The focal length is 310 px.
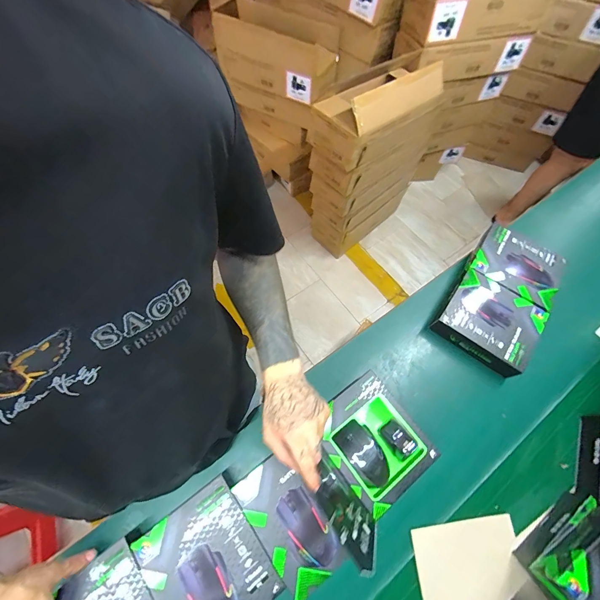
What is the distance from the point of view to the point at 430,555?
1.964ft

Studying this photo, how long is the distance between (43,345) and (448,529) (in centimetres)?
74.4

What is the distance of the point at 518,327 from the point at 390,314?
253mm

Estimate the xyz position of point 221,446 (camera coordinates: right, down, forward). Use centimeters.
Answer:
(-12.5, 23.5, 49.8)

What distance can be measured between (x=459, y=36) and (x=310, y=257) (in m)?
0.994

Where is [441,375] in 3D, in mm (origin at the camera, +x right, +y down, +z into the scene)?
(319, 169, 701)

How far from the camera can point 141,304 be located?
0.214 metres

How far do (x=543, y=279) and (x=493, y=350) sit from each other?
0.219 metres

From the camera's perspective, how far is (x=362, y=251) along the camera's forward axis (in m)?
1.607

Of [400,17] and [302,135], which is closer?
[400,17]

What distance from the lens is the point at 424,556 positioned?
60.3 centimetres

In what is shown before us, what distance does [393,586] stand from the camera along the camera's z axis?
0.538 meters

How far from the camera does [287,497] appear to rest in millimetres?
498

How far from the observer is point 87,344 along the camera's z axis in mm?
204

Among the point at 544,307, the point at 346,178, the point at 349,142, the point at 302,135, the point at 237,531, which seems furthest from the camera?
the point at 302,135

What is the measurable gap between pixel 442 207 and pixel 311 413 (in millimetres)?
1716

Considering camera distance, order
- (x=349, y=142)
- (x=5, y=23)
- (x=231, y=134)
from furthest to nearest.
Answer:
1. (x=349, y=142)
2. (x=231, y=134)
3. (x=5, y=23)

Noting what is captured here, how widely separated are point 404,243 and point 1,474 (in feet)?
5.443

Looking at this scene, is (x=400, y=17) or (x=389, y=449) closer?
(x=389, y=449)

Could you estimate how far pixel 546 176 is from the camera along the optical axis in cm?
135.4

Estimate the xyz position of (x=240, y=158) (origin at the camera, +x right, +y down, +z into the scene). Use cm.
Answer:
(-4.7, -11.3, 25.0)

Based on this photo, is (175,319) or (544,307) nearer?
(175,319)

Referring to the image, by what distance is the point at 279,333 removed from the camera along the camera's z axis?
0.420 metres
